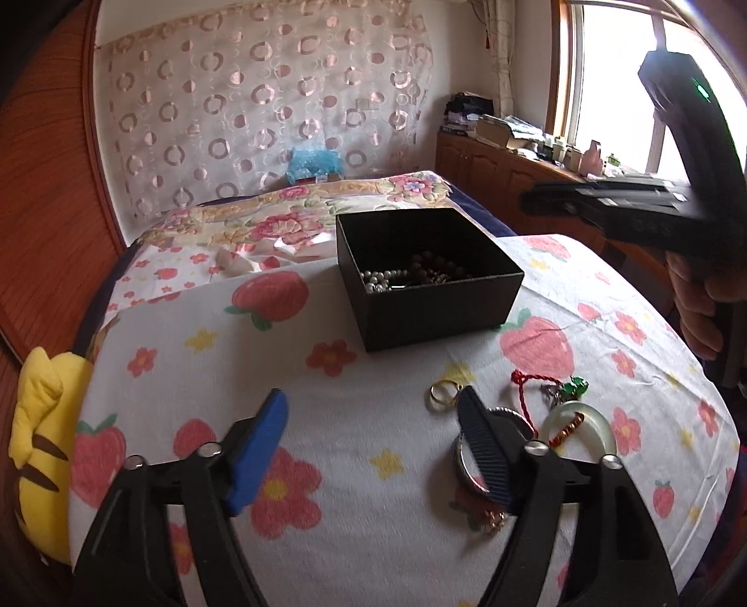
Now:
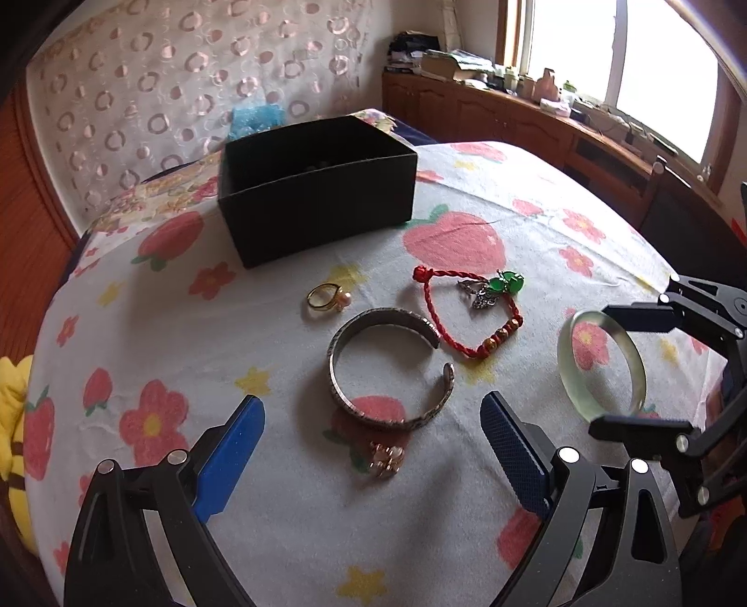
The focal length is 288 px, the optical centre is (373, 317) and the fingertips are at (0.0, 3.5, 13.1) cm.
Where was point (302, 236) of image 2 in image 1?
[423, 333]
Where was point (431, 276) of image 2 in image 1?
[524, 379]
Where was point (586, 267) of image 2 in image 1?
[630, 369]
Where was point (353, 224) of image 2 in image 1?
[464, 326]
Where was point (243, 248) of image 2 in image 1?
[369, 336]
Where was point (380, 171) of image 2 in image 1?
[496, 286]
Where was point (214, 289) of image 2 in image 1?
[337, 367]
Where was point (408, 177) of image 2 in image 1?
[513, 292]
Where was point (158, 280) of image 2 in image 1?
[266, 342]
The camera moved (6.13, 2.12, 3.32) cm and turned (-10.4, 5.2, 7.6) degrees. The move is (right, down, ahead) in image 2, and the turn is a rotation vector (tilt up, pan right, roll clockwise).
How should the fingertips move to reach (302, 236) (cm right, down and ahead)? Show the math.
Same point in image 1: (423, 333)
Lens distortion: small
With the camera's turn undone = (423, 333) rotated by (10.4, -5.2, -7.6) degrees = (395, 276)
Shift in x = 395 - 302 = 93 px
Pixels from centre = 395 - 373 = 22 px
Depth = (focal length · move right - pixels from centre · move ahead) / shift = (288 · 6.13 - 22 · 3.32) / 93 = (1765.44 - 73.04) / 93 = 1692.4 / 93 = 18.2 cm
Right of the camera ≈ -4.7 cm
Down from the camera ≈ -5.4 cm
From the fingertips = (right, down, depth) - fingertips = (-4.7, -5.4, 18.2) - (0.0, 3.5, 13.1) = (-4.7, -8.9, 5.1) cm
Would the fingertips close on that exact spot? no
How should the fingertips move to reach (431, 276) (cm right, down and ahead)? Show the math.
Same point in image 1: (524, 379)
Lens distortion: too large to triangulate
Depth ≈ 16.1 cm
Right of the camera = (x - centre x) · depth / focal length = (431 - 373) · 16.1 / 288 = 3.2 cm
Down from the camera = (y - centre y) · depth / focal length = (276 - 317) · 16.1 / 288 = -2.3 cm
From the fingertips = (right, down, depth) - fingertips = (3.2, -2.3, 16.1) - (0.0, 3.5, 13.1) = (3.2, -5.8, 3.0) cm
Would the fingertips close on that exact spot? no
